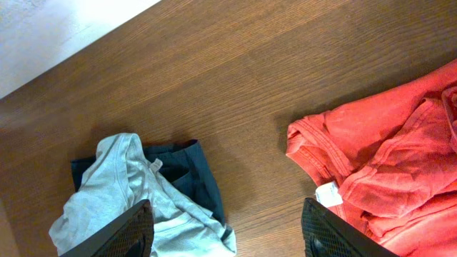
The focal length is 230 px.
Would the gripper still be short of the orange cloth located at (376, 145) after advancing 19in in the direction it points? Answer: nope
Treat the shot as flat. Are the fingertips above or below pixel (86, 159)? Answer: In the shot, the fingertips are below pixel (86, 159).
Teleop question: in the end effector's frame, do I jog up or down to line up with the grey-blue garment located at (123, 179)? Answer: You'd move down.
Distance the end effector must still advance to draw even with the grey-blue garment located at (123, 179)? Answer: Estimated 20.4cm.
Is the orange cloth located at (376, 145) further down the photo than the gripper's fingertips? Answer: Nope.
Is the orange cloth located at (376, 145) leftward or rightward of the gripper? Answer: That's right.
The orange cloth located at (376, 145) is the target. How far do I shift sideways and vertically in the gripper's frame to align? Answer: It's 20.2cm to the right and 8.6cm down.
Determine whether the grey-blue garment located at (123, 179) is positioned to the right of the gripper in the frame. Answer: nope
